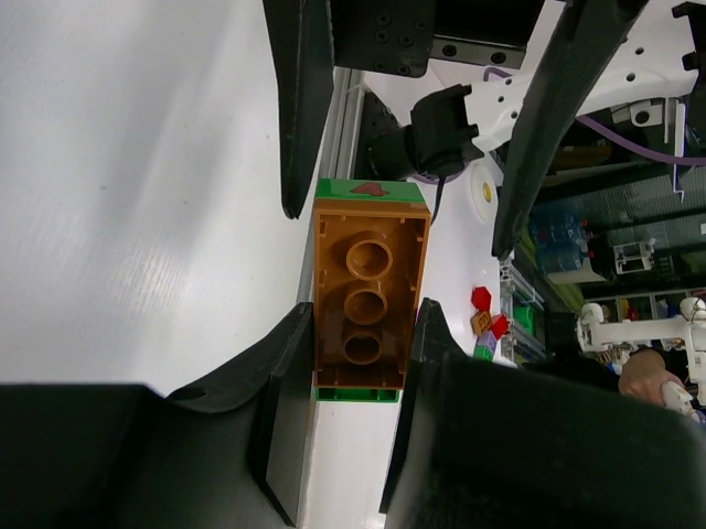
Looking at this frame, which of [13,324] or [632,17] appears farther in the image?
[13,324]

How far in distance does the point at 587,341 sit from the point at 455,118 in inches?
31.26

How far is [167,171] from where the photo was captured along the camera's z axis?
33.8 centimetres

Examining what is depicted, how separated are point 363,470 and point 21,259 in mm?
370

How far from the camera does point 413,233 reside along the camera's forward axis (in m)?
0.13

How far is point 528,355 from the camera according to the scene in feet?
3.16

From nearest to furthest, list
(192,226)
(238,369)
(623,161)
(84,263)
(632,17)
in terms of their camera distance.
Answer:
(238,369) < (632,17) < (84,263) < (192,226) < (623,161)

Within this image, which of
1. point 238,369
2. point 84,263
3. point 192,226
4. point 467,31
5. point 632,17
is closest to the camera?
point 238,369

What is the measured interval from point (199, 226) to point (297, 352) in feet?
0.90

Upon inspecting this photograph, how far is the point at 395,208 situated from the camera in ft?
0.40

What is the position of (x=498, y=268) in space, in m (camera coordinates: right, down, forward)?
(0.304, 0.000, 0.909)

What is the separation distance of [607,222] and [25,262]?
4.91 meters

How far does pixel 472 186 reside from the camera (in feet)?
2.79

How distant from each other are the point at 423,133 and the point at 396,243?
1.297 ft

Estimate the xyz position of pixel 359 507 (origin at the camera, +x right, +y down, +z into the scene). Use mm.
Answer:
(6, 249, 448)

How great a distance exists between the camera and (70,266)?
0.895ft

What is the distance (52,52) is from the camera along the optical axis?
28.5cm

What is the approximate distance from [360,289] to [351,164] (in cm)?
42.2

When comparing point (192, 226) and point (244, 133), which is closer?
point (192, 226)

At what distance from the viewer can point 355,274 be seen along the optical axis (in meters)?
0.12

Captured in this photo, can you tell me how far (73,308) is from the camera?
0.888 ft

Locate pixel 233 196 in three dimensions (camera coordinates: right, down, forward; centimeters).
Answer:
(-10.7, -6.4, 38.6)

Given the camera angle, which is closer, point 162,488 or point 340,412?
point 162,488
